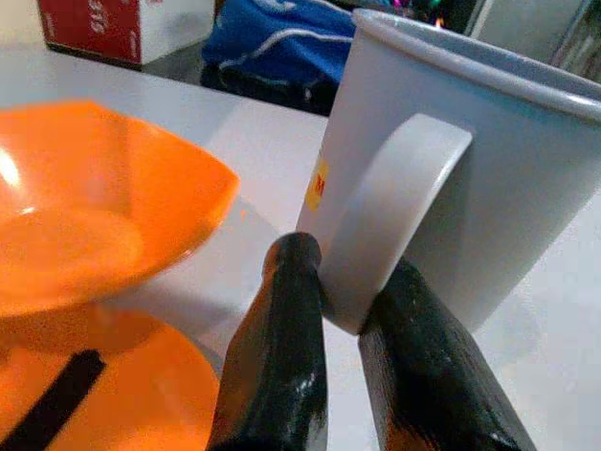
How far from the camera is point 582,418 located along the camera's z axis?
217 mm

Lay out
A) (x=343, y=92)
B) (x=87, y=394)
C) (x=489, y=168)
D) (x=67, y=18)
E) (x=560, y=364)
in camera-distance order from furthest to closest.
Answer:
1. (x=67, y=18)
2. (x=560, y=364)
3. (x=87, y=394)
4. (x=343, y=92)
5. (x=489, y=168)

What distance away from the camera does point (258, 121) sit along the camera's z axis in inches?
18.69

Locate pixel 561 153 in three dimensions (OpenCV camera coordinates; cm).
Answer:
(5.8, -1.6, 8.6)

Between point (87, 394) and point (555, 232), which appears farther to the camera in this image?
point (87, 394)

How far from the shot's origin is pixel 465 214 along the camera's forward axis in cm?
9.6

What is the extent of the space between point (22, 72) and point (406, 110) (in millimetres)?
522

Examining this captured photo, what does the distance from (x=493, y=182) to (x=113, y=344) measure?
0.17 m

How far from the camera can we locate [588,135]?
0.08m

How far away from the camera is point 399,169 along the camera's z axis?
0.07 metres

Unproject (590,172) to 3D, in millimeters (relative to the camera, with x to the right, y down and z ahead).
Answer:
(69, -13, 91)

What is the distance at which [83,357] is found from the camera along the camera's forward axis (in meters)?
0.17

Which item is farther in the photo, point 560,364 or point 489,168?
point 560,364

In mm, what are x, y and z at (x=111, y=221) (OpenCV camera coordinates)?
(-127, -3, 261)

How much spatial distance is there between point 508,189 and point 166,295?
0.638 ft

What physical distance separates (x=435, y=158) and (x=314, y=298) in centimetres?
3.4

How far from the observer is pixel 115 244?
0.807 feet

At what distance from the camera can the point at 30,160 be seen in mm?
259

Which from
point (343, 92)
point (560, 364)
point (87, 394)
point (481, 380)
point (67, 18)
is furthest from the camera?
point (67, 18)

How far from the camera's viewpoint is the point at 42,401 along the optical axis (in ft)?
0.53

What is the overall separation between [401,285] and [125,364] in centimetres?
15.2

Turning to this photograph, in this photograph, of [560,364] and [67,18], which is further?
[67,18]
